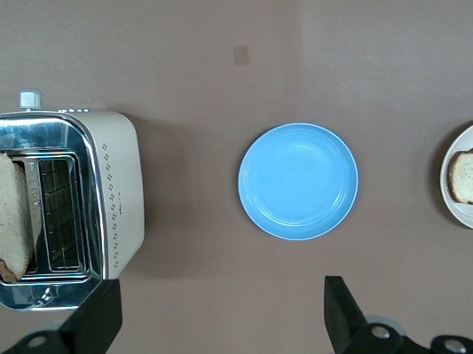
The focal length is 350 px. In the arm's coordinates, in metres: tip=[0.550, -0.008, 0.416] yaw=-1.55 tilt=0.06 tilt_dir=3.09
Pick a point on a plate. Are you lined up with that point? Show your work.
Plate: at (298, 176)
Going straight down, the gripper lands at: (242, 154)
Offset right in the picture ≈ 0.095 m
Offset up in the picture ≈ -0.038 m
Picture right, in the arm's axes = (cos(yaw), sin(yaw)) = (cos(-1.55), sin(-1.55)) = (0.021, -1.000)
Picture up, in the arm's axes = (-sin(yaw), cos(yaw)) = (1.000, 0.021)
Move = offset right × picture right + offset up × picture up = 0.095 × (0.021, -1.000) + (-0.038) × (1.000, 0.021) = (-0.036, -0.096) m
Goal = tip + move = (0.550, -0.008) + (-0.036, -0.096) = (0.514, -0.104) m
Length of the move = √((-0.036)² + (-0.096)²) = 0.103 m
Lined up (within 0.02 m)? 0.103 ≥ 0.02, so no
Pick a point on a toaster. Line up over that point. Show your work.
Toaster: at (77, 155)
Going straight down, the gripper lands at: (242, 154)
Offset right in the picture ≈ -0.188 m
Offset up in the picture ≈ 0.028 m
Picture right, in the arm's axes = (cos(yaw), sin(yaw)) = (cos(-1.55), sin(-1.55)) = (0.021, -1.000)
Picture up, in the arm's axes = (-sin(yaw), cos(yaw)) = (1.000, 0.021)
Move = offset right × picture right + offset up × picture up = -0.188 × (0.021, -1.000) + 0.028 × (1.000, 0.021) = (0.024, 0.189) m
Goal = tip + move = (0.550, -0.008) + (0.024, 0.189) = (0.574, 0.181) m
Length of the move = √(0.024² + 0.189²) = 0.191 m
Already lined up (within 0.02 m)? 0.191 ≥ 0.02, so no
